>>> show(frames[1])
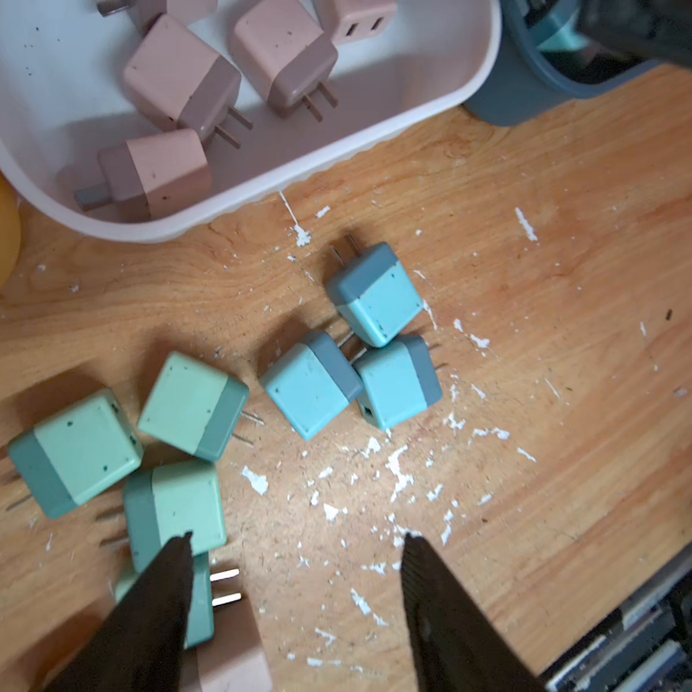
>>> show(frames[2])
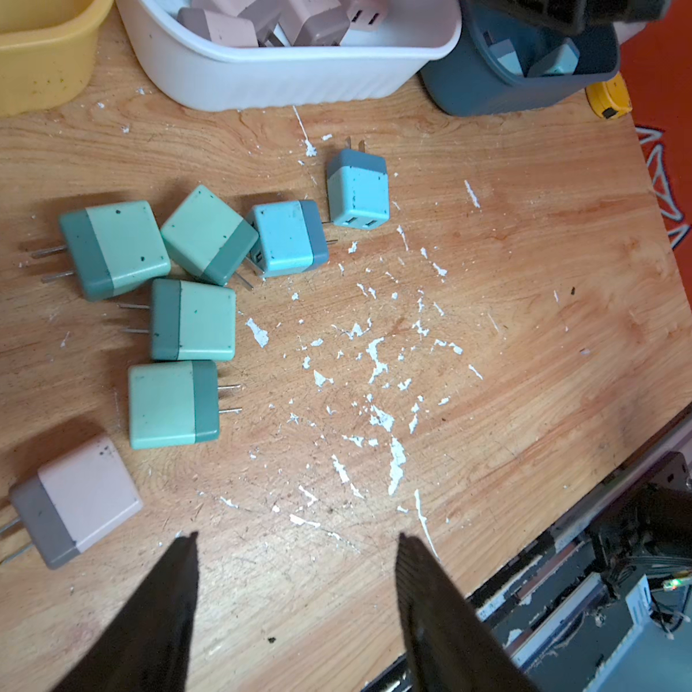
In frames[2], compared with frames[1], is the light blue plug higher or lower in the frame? higher
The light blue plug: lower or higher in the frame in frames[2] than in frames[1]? higher
